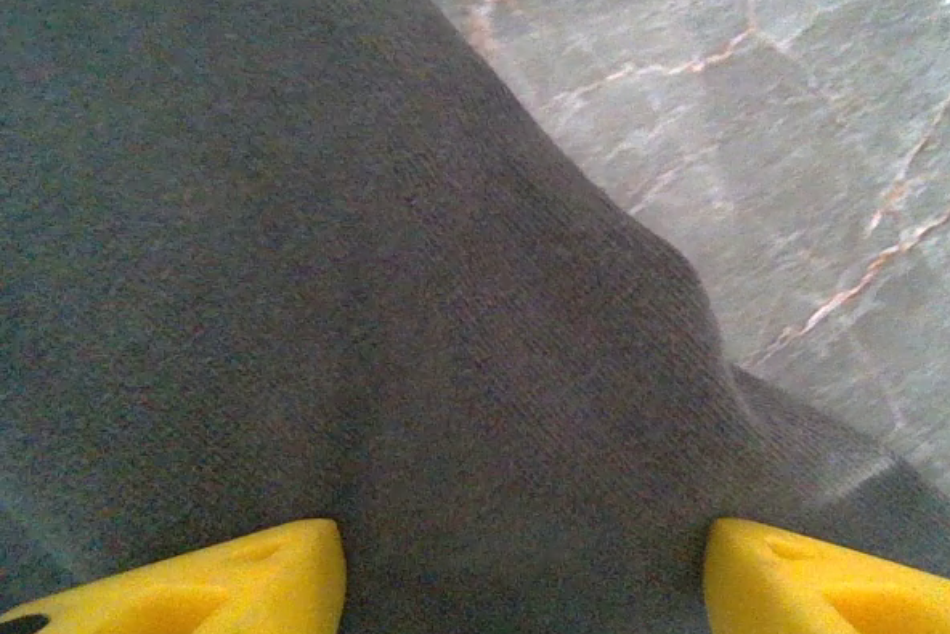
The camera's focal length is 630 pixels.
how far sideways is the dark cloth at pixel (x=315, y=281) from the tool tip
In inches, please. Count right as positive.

-1.2

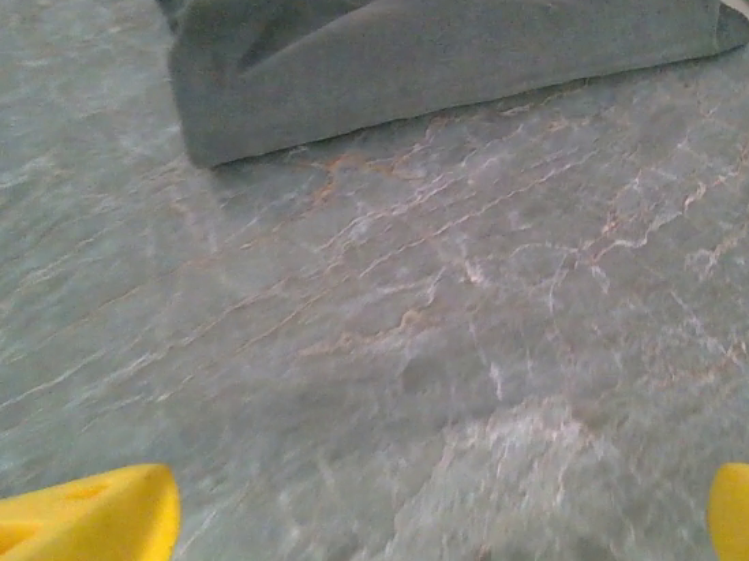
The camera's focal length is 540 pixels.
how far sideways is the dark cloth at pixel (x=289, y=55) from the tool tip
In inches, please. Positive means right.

-2.5

